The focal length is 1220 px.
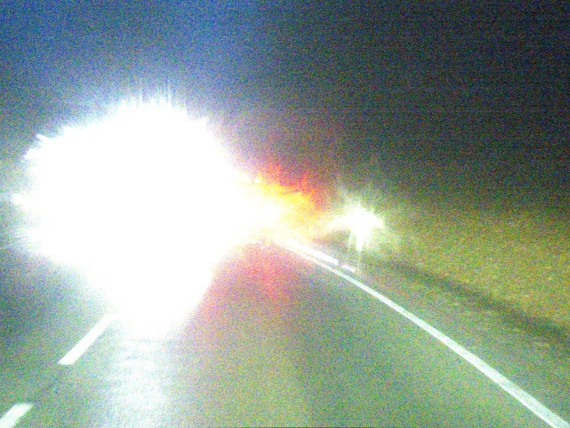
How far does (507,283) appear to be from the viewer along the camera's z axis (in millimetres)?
17787

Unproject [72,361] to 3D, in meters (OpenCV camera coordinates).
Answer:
(-1.85, 1.27, 10.63)

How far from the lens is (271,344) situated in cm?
1202

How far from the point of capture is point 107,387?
372 inches

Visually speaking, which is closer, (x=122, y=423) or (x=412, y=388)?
(x=122, y=423)

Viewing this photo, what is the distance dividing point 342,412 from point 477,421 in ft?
3.03

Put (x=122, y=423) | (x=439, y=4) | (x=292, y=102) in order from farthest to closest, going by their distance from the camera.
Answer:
(x=292, y=102)
(x=439, y=4)
(x=122, y=423)

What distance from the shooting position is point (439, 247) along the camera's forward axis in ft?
82.6

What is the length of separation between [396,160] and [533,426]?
36.4 meters

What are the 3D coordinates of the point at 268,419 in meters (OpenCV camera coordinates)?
(-0.11, 1.36, 8.19)

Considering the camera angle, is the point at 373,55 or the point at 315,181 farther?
the point at 373,55

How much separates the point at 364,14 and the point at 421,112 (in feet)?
39.9

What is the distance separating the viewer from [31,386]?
9.42m

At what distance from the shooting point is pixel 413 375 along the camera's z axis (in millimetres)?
10254

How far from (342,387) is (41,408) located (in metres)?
2.48

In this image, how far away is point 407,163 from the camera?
1603 inches

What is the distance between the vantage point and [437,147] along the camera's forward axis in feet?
128

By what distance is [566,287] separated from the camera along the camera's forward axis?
15.7 meters

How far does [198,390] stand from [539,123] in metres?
19.4

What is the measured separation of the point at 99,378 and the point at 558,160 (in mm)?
17314

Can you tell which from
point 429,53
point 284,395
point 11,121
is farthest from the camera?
point 11,121

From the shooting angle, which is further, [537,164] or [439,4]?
[439,4]

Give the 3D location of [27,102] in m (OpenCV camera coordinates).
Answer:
(-11.31, -4.87, 53.73)
